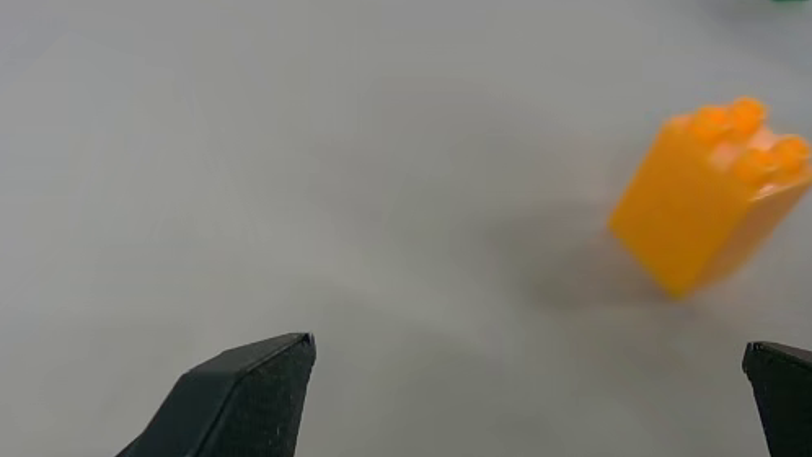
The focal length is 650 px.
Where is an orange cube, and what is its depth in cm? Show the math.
Position in the image: (719, 178)
Opposite edges: (638, 259), (768, 129)
Apparent size = √((768 − 638)² + (259 − 129)²) = 184 px
Physical size ≈ 4.6 cm
Distance from the camera = focal length × physical size / apparent size = 650 × 4.6 / 184 = 16.2 cm
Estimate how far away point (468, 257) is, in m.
0.159
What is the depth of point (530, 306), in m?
0.152
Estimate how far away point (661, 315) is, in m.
0.160
